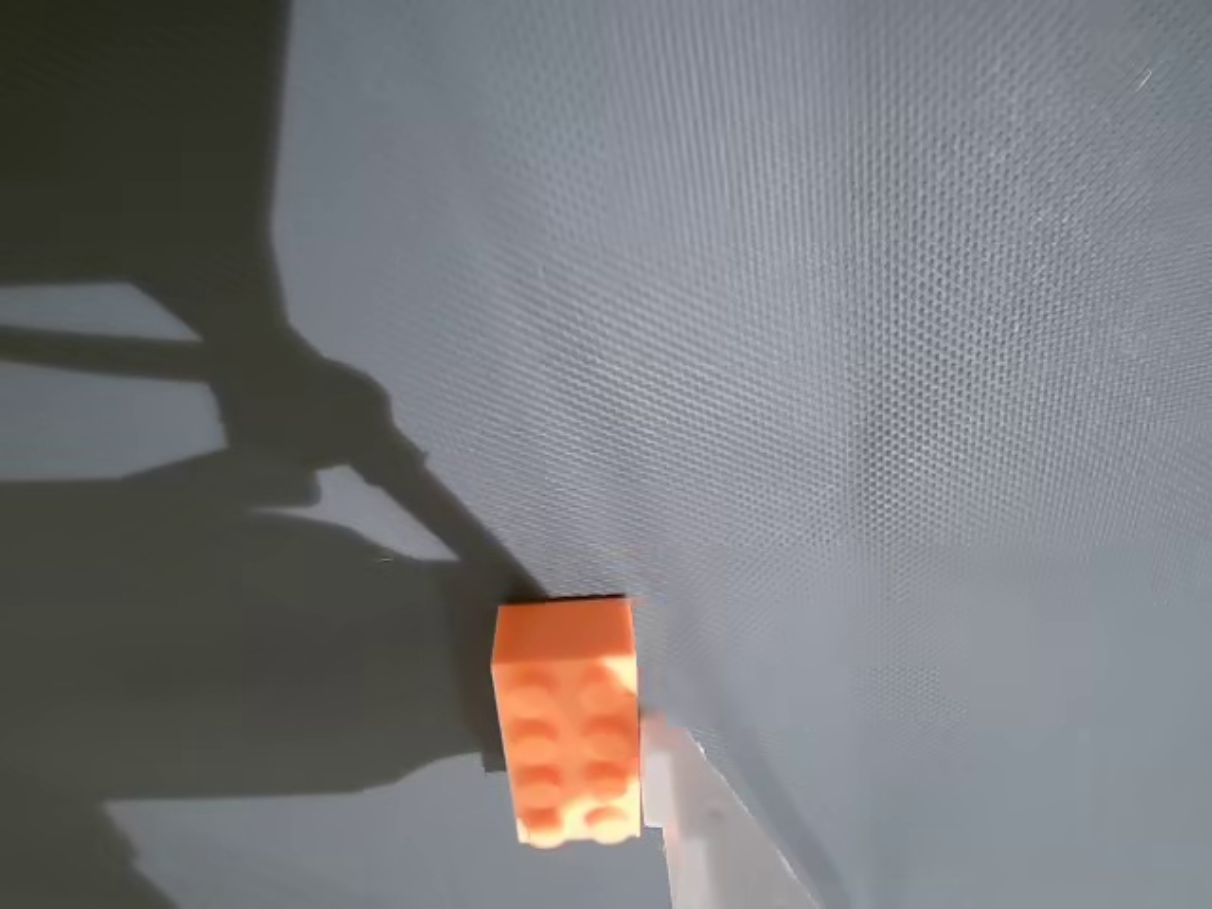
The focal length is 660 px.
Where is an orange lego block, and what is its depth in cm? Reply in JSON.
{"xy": [565, 677], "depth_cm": 9.5}
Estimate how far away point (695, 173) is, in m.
0.08
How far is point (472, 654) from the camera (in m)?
0.11
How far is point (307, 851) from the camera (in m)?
0.13
